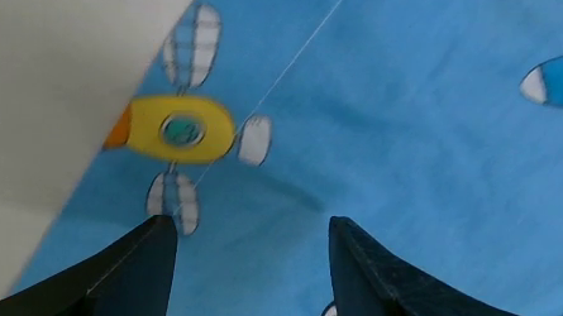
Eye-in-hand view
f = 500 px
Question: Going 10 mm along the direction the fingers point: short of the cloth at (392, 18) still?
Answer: Yes.

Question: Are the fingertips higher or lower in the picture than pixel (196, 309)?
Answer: Higher.

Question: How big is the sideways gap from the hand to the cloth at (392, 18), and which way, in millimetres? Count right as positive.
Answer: 39

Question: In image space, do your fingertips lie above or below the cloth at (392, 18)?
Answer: Below.

